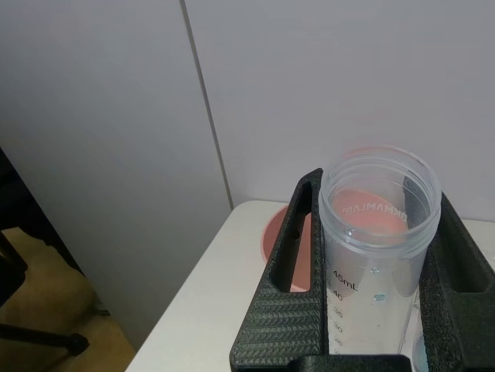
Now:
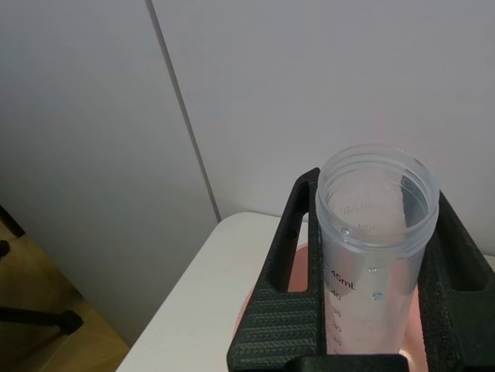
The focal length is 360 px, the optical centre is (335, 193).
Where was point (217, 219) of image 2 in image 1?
[230, 207]
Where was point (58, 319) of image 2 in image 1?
[66, 341]
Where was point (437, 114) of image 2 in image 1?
[373, 120]
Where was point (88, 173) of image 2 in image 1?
[134, 181]
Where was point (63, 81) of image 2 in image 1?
[129, 113]
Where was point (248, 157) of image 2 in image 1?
[256, 158]
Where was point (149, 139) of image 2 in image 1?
[186, 150]
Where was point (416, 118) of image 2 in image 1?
[361, 123]
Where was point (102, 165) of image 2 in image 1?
[146, 173]
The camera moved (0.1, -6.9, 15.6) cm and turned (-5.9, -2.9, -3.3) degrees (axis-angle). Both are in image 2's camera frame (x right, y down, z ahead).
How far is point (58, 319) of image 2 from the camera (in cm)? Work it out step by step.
Match in image 1: (66, 341)
Lens distortion: small
Without the rotation = (66, 341) rotated by (5.9, 2.9, 3.3) degrees = (95, 281)
Parallax in y = 281 - 319 = -38 px
Pixels from centre = 281 - 193 = 88 px
Depth = (focal length · move down - pixels from centre · move ahead) / parallax = (360 · (-6.9) - 88 · 15.6) / (-38) = (-2484 - 1372.8) / (-38) = -3856.8 / (-38) = 101.5 cm
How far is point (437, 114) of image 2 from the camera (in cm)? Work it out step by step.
Match in image 1: (373, 120)
Lens distortion: small
Without the rotation = (373, 120) rotated by (5.9, 2.9, 3.3) degrees = (398, 83)
Parallax in x = 398 - 437 = -39 px
Pixels from centre = 398 - 335 = 63 px
Depth = (focal length · move right - pixels from centre · move ahead) / parallax = (360 · 0.1 - 63 · 15.6) / (-39) = (36 - 982.8) / (-39) = -946.8 / (-39) = 24.3 cm
